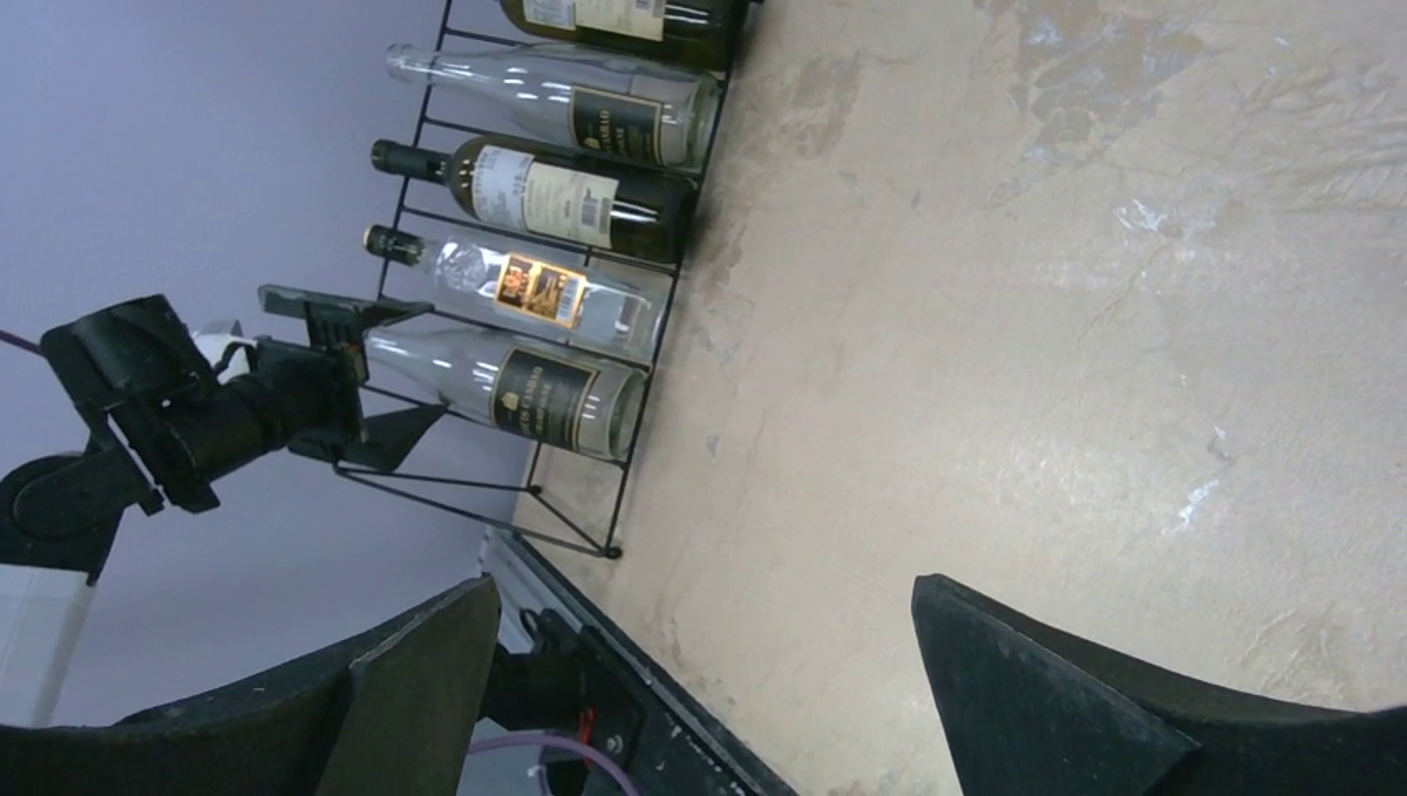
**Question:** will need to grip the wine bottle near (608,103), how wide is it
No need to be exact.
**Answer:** 0.08m

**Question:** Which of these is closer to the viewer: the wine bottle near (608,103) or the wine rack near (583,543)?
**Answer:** the wine bottle

